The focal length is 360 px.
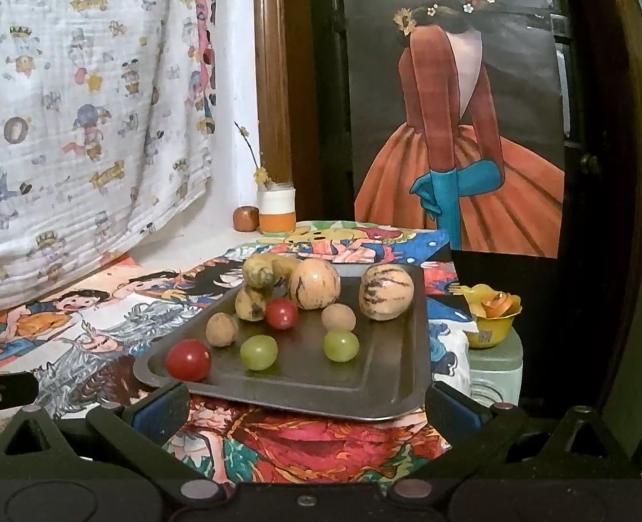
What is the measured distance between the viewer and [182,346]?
23.4cm

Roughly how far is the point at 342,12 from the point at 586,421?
1.13m

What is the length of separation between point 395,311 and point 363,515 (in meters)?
0.27

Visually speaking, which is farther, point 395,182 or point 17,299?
point 395,182

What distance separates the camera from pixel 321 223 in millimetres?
832

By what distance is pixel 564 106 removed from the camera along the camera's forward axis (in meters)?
0.77

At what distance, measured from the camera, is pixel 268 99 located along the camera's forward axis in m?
0.81

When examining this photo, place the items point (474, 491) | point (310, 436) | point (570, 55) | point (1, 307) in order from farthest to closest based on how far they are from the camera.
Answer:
point (570, 55) → point (1, 307) → point (310, 436) → point (474, 491)

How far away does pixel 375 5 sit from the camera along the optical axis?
85.7 cm

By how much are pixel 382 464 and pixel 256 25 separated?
3.071 feet

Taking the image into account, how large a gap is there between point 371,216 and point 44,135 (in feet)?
2.77

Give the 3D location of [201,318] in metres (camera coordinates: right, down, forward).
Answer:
(-0.109, 0.051, 0.316)

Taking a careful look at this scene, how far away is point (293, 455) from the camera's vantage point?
167mm

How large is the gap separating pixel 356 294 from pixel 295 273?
3.22 inches

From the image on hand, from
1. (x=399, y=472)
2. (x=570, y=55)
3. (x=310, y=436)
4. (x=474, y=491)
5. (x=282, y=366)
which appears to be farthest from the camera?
(x=570, y=55)

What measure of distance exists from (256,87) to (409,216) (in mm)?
533

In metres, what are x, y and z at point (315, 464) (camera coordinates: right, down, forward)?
(-0.002, 0.101, 0.161)

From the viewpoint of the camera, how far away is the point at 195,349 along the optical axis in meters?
0.23

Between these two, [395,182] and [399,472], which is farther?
[395,182]

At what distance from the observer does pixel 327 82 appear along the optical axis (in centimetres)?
96.7

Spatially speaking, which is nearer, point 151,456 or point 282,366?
point 151,456

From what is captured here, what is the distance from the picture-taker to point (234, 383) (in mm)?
228

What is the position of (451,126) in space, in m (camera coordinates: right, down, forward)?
(0.350, -0.367, 0.892)
